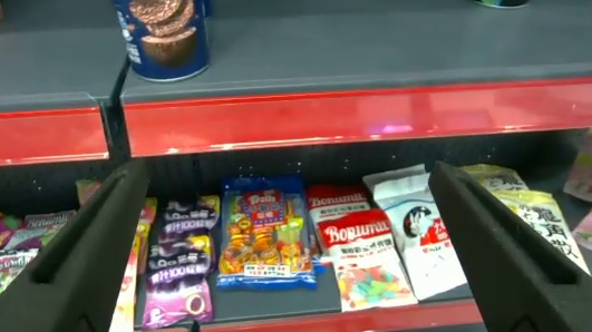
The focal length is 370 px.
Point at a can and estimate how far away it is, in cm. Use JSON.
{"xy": [158, 6], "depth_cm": 24.9}
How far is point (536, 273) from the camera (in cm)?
8.1
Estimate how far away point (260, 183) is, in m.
0.72
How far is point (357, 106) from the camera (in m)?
0.28
